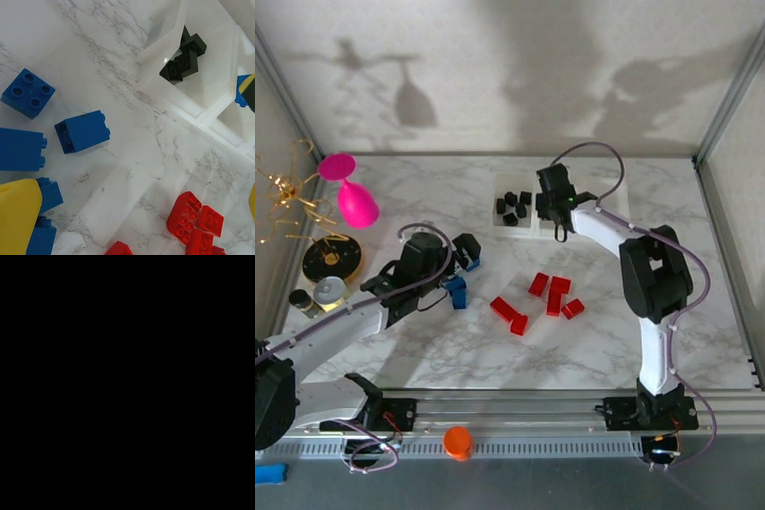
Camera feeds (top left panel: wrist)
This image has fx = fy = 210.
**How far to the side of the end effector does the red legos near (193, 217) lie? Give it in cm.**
right 6.8 centimeters

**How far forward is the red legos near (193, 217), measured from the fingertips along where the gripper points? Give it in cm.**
11.9 centimeters

